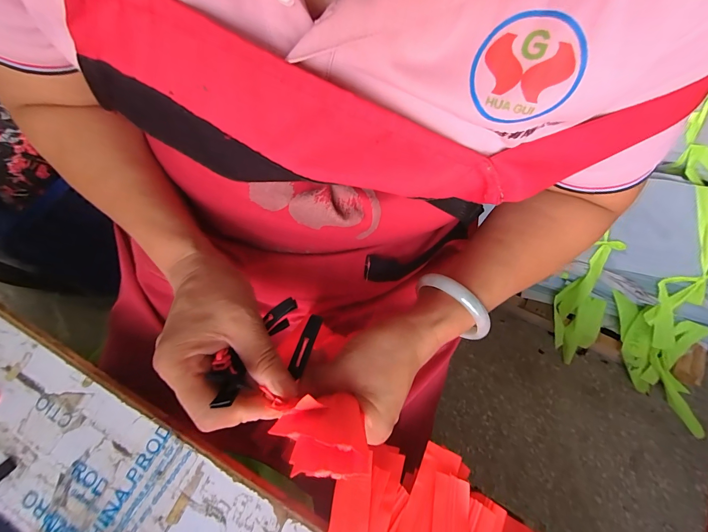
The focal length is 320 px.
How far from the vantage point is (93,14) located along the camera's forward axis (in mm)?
145

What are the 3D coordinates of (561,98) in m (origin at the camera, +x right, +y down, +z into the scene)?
(0.097, -0.078, 0.149)

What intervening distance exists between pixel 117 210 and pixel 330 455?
250 mm

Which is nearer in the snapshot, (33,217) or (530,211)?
(530,211)

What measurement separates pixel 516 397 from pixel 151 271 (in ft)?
3.38

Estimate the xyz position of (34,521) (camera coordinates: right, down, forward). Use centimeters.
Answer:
(-27.7, 22.1, 27.8)

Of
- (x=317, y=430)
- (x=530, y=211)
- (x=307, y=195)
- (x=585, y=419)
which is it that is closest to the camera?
(x=317, y=430)

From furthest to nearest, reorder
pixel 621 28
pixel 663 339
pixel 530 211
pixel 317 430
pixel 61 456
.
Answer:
pixel 663 339, pixel 61 456, pixel 530 211, pixel 317 430, pixel 621 28

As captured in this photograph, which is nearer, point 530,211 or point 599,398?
point 530,211

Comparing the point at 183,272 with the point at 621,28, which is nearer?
the point at 621,28

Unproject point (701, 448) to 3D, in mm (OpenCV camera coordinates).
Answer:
(986, 518, 909)

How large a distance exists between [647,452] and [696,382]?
0.24 metres

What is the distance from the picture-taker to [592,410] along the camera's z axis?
38.29 inches

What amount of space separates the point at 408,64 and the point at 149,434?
1.196ft

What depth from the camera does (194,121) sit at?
0.18m

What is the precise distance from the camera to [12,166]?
55.8 cm

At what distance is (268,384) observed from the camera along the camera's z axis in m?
0.21

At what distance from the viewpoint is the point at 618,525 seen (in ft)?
2.82

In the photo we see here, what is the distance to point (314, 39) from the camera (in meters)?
0.14

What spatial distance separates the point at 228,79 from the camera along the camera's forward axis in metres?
0.16

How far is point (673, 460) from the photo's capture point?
90.9cm

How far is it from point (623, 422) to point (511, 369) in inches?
13.07

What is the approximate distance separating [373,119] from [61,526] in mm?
414
